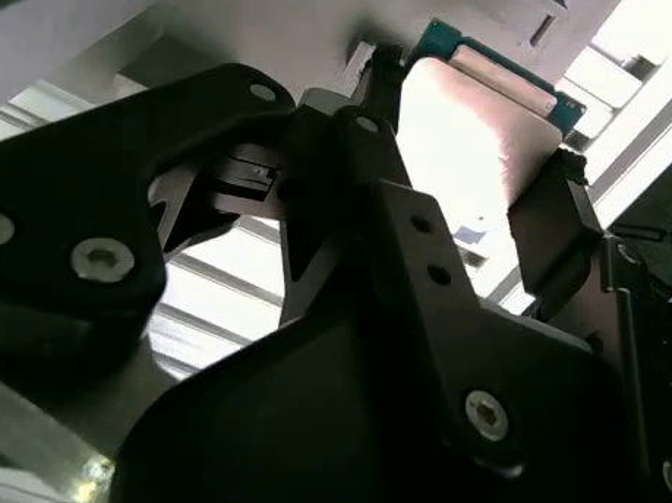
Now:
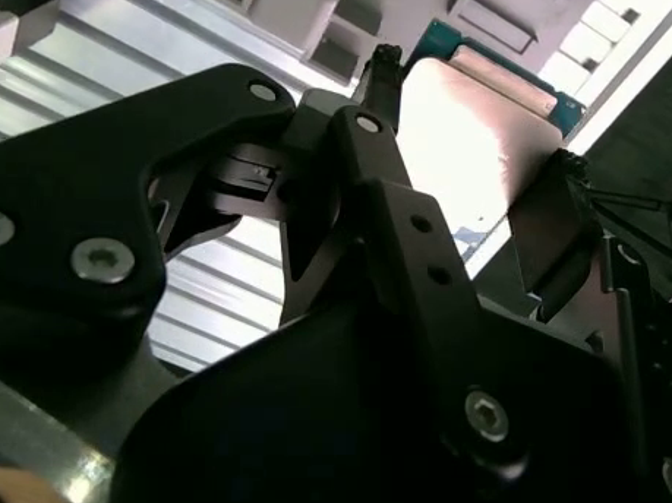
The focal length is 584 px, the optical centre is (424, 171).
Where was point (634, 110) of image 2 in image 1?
hidden
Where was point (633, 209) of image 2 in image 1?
[633, 238]
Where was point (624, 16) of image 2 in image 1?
[632, 69]
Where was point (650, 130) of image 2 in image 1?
hidden
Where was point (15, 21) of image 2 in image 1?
out of view
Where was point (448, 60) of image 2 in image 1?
moved
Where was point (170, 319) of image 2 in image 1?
hidden
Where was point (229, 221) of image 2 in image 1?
on the gripper
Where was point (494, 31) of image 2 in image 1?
hidden
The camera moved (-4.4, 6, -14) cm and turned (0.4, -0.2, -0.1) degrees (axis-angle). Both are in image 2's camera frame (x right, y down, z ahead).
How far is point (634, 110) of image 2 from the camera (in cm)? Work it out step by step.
Match in image 1: hidden, so can't triangulate
Depth: about 133.6 cm
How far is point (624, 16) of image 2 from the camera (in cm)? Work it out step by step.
Match in image 1: (632, 69)
Lens distortion: small
Without the rotation = (632, 69) rotated by (-0.4, 0.2, 0.1) degrees = (634, 73)
Shift in y = 73 - 16 = 57 px
Pixels from centre = 73 - 171 = -98 px
Depth = (focal length * move down - pixels from centre * move ahead) / shift = (584 * 6 - (-98) * (-14)) / 57 = (3504 - 1372) / 57 = 2132 / 57 = 37.4 cm
